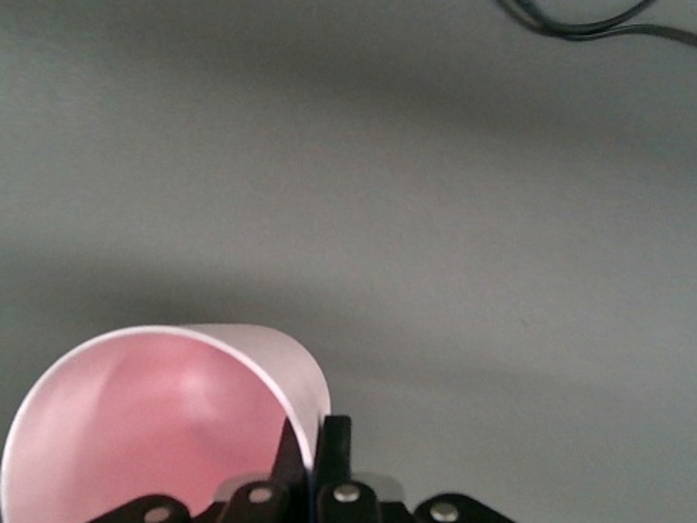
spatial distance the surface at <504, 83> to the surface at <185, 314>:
23 cm
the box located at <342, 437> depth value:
Not visible
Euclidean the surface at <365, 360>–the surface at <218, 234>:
11 cm
